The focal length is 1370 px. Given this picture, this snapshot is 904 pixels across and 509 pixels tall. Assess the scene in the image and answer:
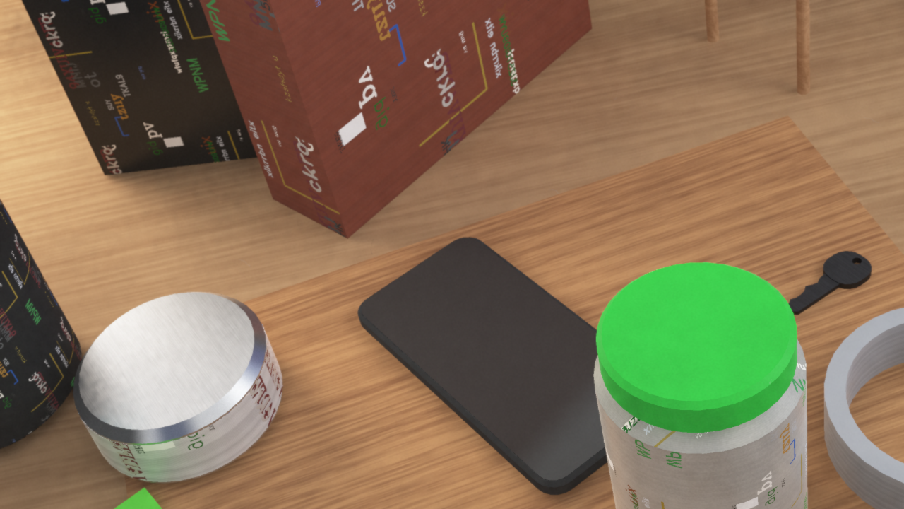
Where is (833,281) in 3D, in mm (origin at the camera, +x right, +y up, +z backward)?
(164, -11, -587)

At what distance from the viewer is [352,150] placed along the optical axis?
64.6 centimetres

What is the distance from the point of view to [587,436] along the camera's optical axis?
0.55 metres

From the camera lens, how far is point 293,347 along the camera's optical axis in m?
0.62

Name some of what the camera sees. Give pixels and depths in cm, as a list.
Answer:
- can (179, 387): 56.8 cm
- phone (498, 358): 58.3 cm

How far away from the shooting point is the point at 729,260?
61.0 cm

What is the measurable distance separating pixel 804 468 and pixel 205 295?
0.27 metres

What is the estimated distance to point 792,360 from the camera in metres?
0.43

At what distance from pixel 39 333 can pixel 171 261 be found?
0.325 ft

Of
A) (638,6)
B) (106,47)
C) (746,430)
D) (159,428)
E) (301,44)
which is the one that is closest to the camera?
(746,430)

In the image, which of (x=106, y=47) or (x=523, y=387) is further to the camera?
(x=106, y=47)

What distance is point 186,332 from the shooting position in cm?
59.1

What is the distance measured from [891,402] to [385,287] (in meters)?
0.23

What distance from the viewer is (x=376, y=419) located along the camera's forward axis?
58.2 centimetres

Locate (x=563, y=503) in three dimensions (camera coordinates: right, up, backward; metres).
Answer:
(0.043, -0.097, -0.534)

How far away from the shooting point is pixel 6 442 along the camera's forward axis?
1.975 feet

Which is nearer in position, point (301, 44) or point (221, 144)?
point (301, 44)

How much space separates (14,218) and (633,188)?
0.33 m
